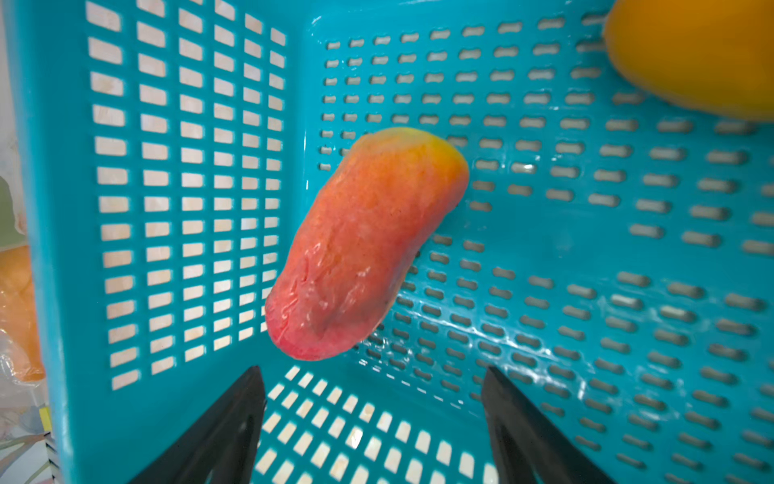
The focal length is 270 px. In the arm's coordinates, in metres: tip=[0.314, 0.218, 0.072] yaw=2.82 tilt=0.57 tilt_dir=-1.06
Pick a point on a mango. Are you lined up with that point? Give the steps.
Mango: pixel (363, 243)
Where the gripper would land: (424, 323)
Gap right in the image ≈ -0.008 m
Gap up in the image ≈ 0.047 m
Image right, in the arm's axes = (cos(yaw), sin(yaw)) = (cos(2.82), sin(2.82)) = (-0.949, 0.316)
Image up, in the arm's axes = (-sin(yaw), cos(yaw)) = (-0.316, -0.949)
Move = gap right × image right + gap up × image up = -0.008 × (-0.949, 0.316) + 0.047 × (-0.316, -0.949) = (-0.007, -0.047) m
Target = tip + move = (0.314, 0.218) + (-0.007, -0.047) = (0.307, 0.171) m
Length of the move = √((-0.007)² + (-0.047)²) = 0.048 m
Lined up (within 0.02 m)? 0.048 ≥ 0.02, so no
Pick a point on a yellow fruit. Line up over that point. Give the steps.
Yellow fruit: pixel (690, 59)
Where the gripper would land: (424, 323)
Gap right in the image ≈ 0.083 m
Gap up in the image ≈ 0.097 m
Image right, in the arm's axes = (cos(yaw), sin(yaw)) = (cos(2.82), sin(2.82)) = (-0.949, 0.316)
Image up, in the arm's axes = (-sin(yaw), cos(yaw)) = (-0.316, -0.949)
Move = gap right × image right + gap up × image up = 0.083 × (-0.949, 0.316) + 0.097 × (-0.316, -0.949) = (-0.109, -0.066) m
Target = tip + move = (0.314, 0.218) + (-0.109, -0.066) = (0.205, 0.152) m
Length of the move = √((-0.109)² + (-0.066)²) = 0.127 m
Lined up before moving (within 0.02 m)? 0.127 ≥ 0.02, so no
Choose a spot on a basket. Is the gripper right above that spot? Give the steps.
Basket: pixel (63, 210)
Where the gripper would land: (424, 323)
Gap right in the image ≈ -0.107 m
Gap up in the image ≈ 0.056 m
Image right, in the arm's axes = (cos(yaw), sin(yaw)) = (cos(2.82), sin(2.82)) = (-0.949, 0.316)
Image up, in the arm's axes = (-sin(yaw), cos(yaw)) = (-0.316, -0.949)
Move = gap right × image right + gap up × image up = -0.107 × (-0.949, 0.316) + 0.056 × (-0.316, -0.949) = (0.084, -0.087) m
Target = tip + move = (0.314, 0.218) + (0.084, -0.087) = (0.398, 0.131) m
Length of the move = √(0.084² + (-0.087)²) = 0.121 m
Lined up (within 0.02 m)? 0.121 ≥ 0.02, so no
